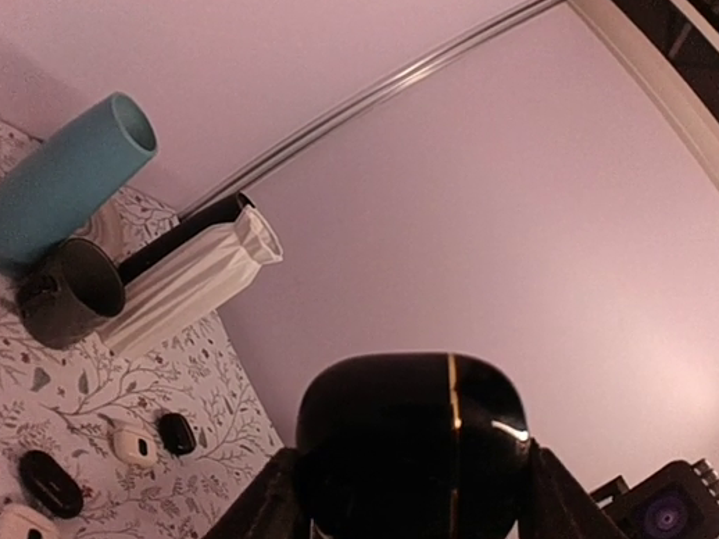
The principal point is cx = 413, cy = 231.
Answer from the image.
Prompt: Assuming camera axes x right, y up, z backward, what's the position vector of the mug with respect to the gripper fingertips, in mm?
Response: (-309, -8, -255)

